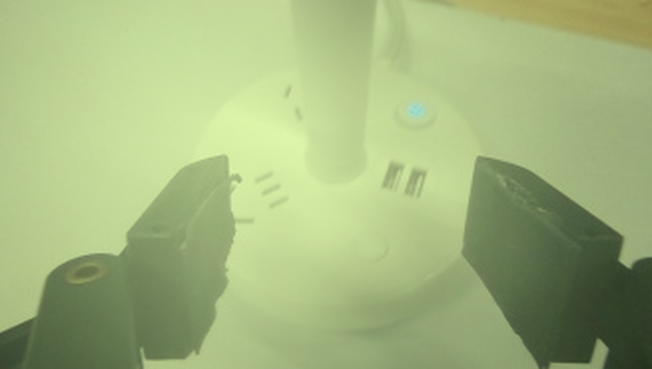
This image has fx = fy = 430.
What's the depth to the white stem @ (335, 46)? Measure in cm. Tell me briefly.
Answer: Depth: 11.3 cm.
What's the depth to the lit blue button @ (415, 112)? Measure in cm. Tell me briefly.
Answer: Looks like 18.0 cm.
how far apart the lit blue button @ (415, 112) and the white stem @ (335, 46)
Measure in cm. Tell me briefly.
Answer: Roughly 7.6 cm.
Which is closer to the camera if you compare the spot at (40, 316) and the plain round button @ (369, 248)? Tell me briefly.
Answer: The spot at (40, 316) sits closer.
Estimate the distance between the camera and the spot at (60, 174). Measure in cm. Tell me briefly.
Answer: The camera is 20.1 cm from the spot at (60, 174).
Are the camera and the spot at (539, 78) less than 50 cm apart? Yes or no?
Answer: Yes.
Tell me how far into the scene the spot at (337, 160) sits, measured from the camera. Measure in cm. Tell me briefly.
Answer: The spot at (337, 160) sits about 15.4 cm away.
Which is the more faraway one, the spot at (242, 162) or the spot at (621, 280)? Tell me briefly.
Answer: Looks like the spot at (242, 162).
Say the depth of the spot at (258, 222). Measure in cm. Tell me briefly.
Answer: Close to 15.4 cm.
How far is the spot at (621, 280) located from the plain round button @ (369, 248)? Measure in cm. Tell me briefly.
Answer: I get 8.4 cm.
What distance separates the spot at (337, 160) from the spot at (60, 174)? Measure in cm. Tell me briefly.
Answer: 13.9 cm or so.
